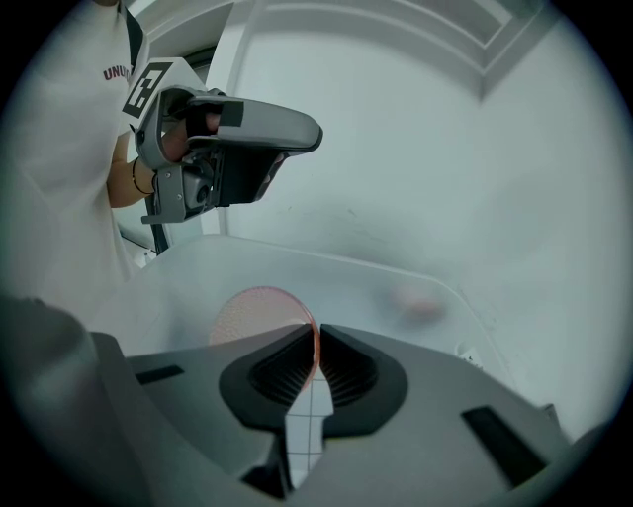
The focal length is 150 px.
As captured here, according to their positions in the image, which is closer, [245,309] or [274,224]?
[245,309]

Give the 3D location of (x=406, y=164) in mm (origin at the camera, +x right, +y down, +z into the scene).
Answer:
(306, -299, 436)

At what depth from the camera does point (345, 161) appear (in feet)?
1.507

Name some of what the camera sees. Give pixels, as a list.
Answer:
- basket wall (397, 272)

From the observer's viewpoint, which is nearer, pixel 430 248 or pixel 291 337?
pixel 291 337

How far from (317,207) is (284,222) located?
5.97 inches

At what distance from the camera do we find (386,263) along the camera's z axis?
0.644 metres

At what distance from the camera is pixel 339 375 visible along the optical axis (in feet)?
0.264

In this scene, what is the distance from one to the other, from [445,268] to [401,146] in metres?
0.587

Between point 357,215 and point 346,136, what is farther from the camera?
point 357,215

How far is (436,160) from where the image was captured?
40.8 centimetres

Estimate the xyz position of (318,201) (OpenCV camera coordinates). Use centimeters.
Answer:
(0.3, -18.2, 53.9)

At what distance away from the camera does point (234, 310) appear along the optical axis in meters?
0.123

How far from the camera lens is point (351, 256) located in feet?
2.113

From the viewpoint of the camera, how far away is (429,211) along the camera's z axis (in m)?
0.503

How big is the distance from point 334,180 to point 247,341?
52.6cm

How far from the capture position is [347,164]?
18.26 inches

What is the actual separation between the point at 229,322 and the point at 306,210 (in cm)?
49.4
